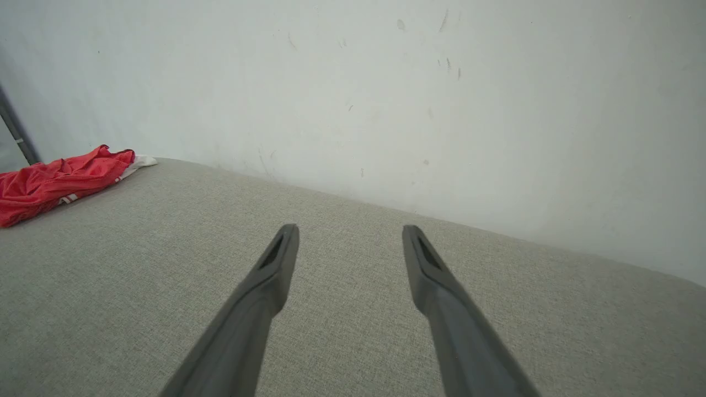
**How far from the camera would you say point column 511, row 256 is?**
34.2 centimeters

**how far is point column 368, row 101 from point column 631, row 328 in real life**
45.1 centimeters

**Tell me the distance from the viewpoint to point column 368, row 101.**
48.2 centimeters

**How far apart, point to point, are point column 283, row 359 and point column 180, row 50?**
68.1 centimeters

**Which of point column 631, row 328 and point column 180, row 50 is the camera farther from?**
Point column 180, row 50

